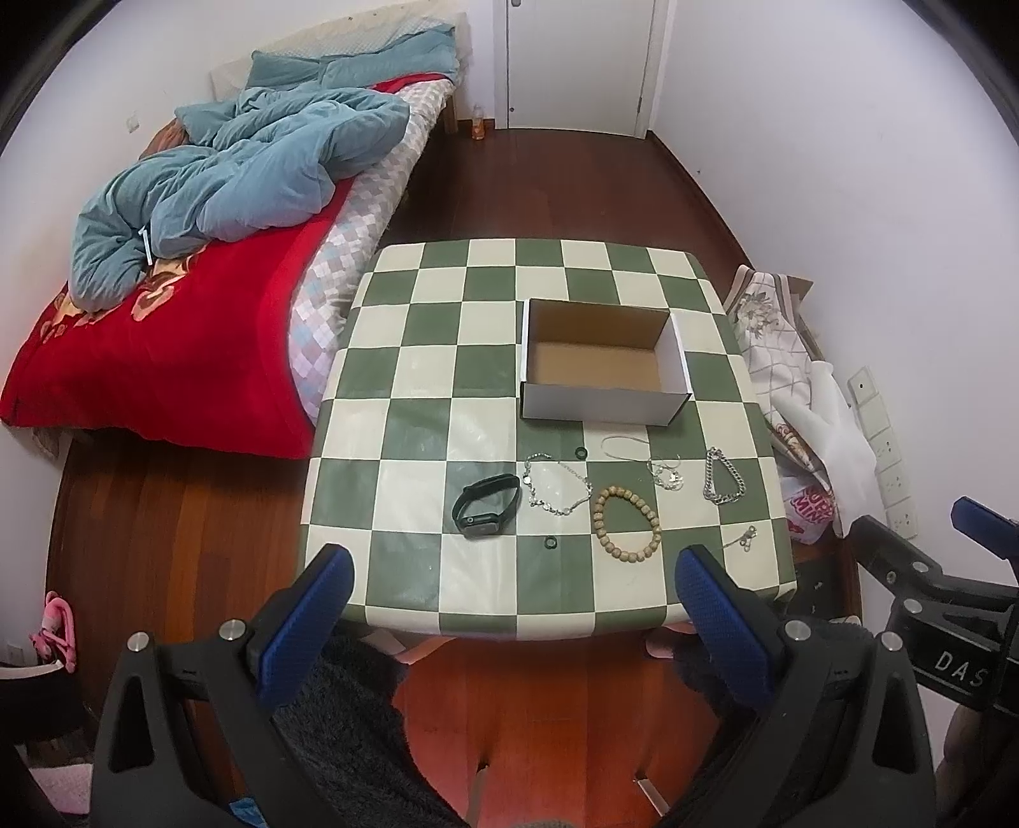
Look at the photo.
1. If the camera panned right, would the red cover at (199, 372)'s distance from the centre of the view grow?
yes
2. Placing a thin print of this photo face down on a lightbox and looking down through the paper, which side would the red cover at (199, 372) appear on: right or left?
right
